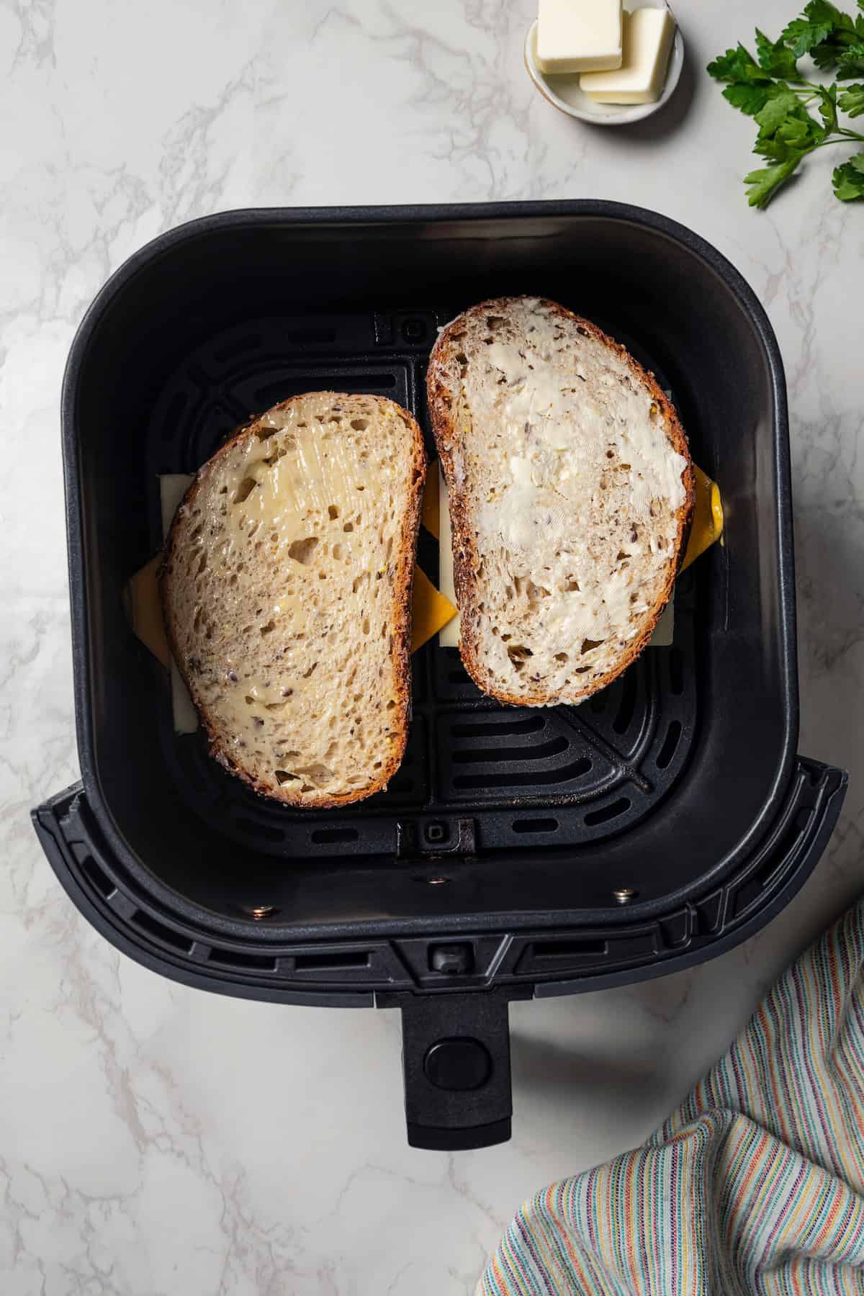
From end to end, how long is the rustic bread slice at <303, 594>?
=> 14.6 centimeters
Determine whether the rustic bread slice at <303, 594> is wider than 16 centimeters. Write 1 for yes and 0 for no.
=> 0
